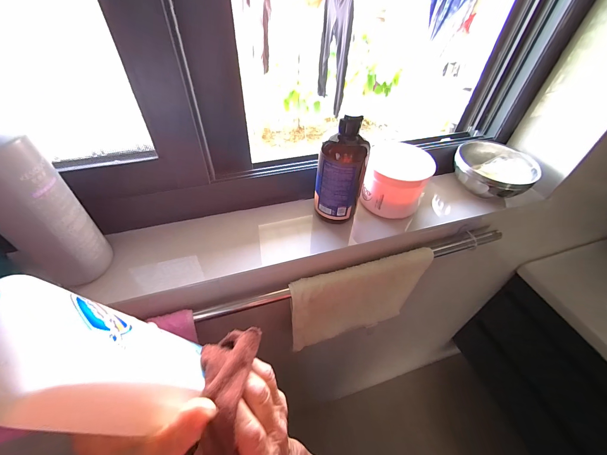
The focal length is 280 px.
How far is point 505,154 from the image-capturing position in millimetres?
523

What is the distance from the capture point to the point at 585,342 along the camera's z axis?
625 mm

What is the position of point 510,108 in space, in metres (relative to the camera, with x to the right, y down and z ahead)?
(0.388, -0.223, 0.524)

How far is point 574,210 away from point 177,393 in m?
1.032

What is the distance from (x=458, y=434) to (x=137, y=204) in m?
1.392

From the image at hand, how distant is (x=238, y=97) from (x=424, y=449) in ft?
4.977

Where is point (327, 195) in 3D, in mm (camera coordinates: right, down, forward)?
(35, -48, 410)

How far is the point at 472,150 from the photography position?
0.539 metres

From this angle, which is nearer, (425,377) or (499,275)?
(499,275)

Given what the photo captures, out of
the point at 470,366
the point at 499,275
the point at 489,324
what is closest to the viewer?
the point at 499,275

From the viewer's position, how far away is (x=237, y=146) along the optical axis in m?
0.457

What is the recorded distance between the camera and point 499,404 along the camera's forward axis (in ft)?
3.118

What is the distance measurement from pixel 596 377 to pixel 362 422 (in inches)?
39.69

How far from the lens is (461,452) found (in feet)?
3.572

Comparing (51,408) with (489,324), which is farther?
(489,324)

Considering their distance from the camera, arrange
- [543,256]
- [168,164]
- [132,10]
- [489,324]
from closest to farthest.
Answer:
[132,10] → [168,164] → [543,256] → [489,324]

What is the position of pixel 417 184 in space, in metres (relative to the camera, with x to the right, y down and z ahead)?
(0.176, -0.066, 0.430)

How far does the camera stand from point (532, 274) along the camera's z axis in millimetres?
715

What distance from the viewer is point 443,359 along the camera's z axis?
3.735 feet

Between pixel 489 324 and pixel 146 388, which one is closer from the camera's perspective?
pixel 146 388

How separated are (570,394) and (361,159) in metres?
0.871

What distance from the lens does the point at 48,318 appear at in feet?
0.470

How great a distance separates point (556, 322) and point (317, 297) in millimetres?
661
